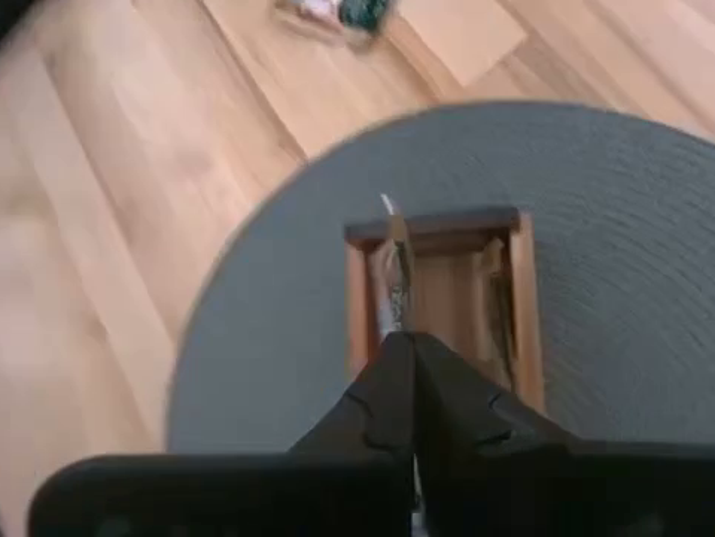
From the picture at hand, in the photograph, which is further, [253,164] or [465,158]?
[253,164]

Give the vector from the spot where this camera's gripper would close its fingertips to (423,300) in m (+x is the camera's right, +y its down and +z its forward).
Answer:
(0.020, -0.004, 0.127)

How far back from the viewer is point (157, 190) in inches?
12.95

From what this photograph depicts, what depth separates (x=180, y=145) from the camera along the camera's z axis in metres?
0.326

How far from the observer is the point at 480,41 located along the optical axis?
25.9cm

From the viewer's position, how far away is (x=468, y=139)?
25.2 centimetres

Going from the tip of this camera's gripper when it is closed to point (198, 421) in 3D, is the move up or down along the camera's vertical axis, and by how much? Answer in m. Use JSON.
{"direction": "down", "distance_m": 0.073}

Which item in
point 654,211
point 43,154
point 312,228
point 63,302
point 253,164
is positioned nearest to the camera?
point 654,211

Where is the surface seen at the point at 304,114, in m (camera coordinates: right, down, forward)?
(-0.032, -0.093, 0.294)

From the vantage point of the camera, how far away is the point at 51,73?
386 millimetres

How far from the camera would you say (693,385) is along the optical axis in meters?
0.202

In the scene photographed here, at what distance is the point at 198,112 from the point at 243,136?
4.3cm

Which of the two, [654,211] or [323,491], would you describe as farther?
[654,211]

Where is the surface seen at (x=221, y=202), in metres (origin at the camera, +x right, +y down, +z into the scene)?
(-0.086, -0.042, 0.308)

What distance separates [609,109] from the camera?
9.07 inches

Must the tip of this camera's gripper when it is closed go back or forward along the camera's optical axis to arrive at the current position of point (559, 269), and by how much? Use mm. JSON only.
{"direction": "forward", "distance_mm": 119}

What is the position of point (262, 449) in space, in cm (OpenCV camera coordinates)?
(-5.3, 10.2, 27.2)

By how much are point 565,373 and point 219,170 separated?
234mm

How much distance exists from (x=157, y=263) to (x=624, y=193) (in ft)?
0.909

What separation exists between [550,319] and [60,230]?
343 mm

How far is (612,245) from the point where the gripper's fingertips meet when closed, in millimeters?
157

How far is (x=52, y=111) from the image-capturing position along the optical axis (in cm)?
38.0

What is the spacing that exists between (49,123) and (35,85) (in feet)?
0.136

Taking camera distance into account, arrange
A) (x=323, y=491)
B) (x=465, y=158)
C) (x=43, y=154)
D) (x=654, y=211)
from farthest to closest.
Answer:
(x=43, y=154) → (x=465, y=158) → (x=654, y=211) → (x=323, y=491)

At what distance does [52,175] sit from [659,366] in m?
0.415

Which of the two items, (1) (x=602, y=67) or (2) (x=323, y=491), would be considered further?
(1) (x=602, y=67)

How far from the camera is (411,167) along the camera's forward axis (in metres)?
0.262
